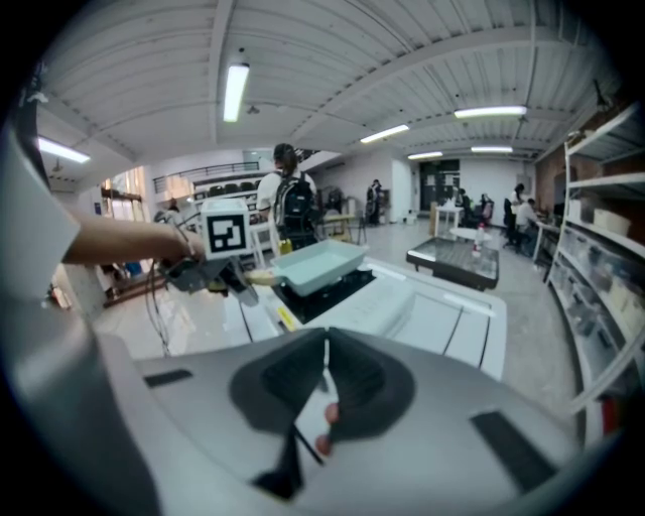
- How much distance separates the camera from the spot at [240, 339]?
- About 31.9 cm.
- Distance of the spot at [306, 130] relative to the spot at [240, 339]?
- Somewhere around 397.1 cm.
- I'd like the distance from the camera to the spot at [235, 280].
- It's 23.4 cm away.
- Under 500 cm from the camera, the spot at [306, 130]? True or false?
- true
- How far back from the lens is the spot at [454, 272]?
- 77.0 cm from the camera.
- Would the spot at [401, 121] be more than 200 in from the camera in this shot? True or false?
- false
